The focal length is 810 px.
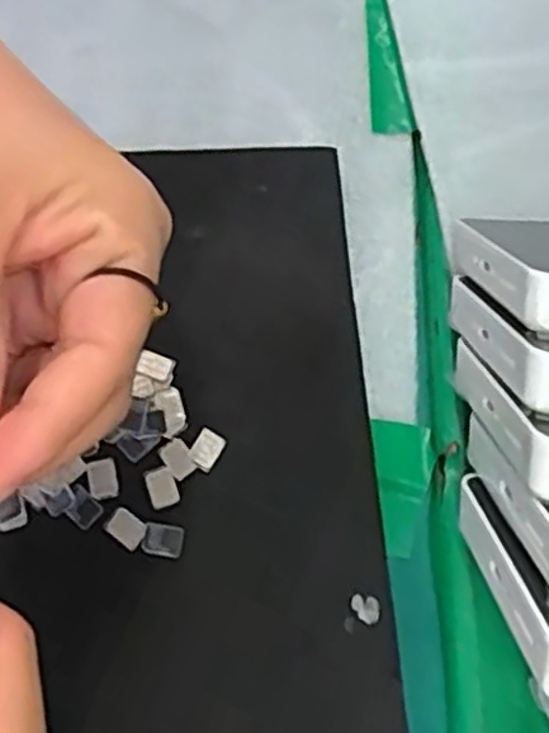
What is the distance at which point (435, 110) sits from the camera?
1.088ft

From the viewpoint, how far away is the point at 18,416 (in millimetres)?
176

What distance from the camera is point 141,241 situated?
193 millimetres

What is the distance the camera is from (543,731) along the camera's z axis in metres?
0.263

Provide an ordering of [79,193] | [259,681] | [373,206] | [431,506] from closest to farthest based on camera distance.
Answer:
[79,193] < [259,681] < [431,506] < [373,206]

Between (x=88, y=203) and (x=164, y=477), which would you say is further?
(x=164, y=477)

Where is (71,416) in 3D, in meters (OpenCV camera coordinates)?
(-0.045, 0.011, 0.178)

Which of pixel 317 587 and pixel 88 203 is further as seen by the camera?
pixel 317 587

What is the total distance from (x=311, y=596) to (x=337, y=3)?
25.9cm

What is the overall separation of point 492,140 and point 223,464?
0.172 metres

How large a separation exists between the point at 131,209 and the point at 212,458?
0.369 feet

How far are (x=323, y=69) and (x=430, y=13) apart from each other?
0.176ft

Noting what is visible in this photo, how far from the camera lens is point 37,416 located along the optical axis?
0.579 feet

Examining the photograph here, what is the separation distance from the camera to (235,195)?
31.0 centimetres

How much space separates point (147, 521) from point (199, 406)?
4.2cm

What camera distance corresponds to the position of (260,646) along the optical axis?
267 mm

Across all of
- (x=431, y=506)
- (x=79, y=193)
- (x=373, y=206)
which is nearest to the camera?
(x=79, y=193)

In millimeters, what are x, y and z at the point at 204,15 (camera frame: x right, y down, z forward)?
(-31, -159, 350)

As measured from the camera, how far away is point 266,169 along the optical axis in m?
0.316

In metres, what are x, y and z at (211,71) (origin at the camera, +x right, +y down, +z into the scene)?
(-0.028, -0.129, 0.341)

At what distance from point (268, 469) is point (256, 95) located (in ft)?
0.528

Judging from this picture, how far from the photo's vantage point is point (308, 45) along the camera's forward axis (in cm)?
35.6

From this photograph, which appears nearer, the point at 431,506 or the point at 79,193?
the point at 79,193
